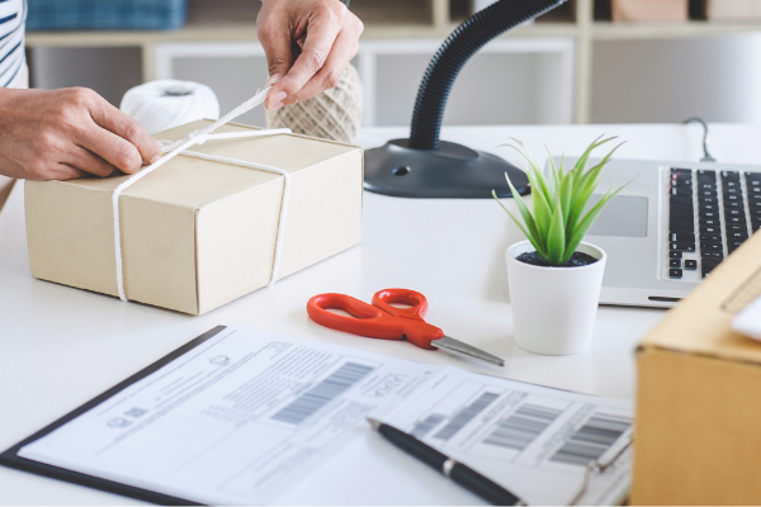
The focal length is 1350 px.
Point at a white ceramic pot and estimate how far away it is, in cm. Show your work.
Location: (553, 302)
Opposite edges: (529, 241), (556, 355)
Span in pixels = √((556 − 529)² + (355 − 241)²) = 117 px
Physical span ≈ 6.8 cm
Depth = focal length × physical span / span in pixels = 1350 × 6.8 / 117 = 78.5 cm
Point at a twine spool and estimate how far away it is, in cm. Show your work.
Location: (169, 104)
Opposite edges: (119, 105), (217, 103)
Span in pixels = √((217 − 119)² + (105 − 103)²) = 98 px
Physical span ≈ 8.1 cm
Depth = focal length × physical span / span in pixels = 1350 × 8.1 / 98 = 111.6 cm
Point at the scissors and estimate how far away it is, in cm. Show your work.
Location: (387, 320)
Opposite edges: (308, 302), (501, 360)
Span in pixels = √((501 − 308)² + (360 − 302)²) = 202 px
Physical span ≈ 12.3 cm
Depth = focal length × physical span / span in pixels = 1350 × 12.3 / 202 = 82.2 cm
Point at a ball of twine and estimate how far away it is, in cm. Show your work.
Location: (325, 112)
Opposite edges: (269, 127), (360, 100)
Span in pixels = √((360 − 269)² + (127 − 100)²) = 95 px
Physical span ≈ 8.1 cm
Depth = focal length × physical span / span in pixels = 1350 × 8.1 / 95 = 115.1 cm
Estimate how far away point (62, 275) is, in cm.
89.4
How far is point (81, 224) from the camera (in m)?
0.866
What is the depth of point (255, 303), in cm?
87.0
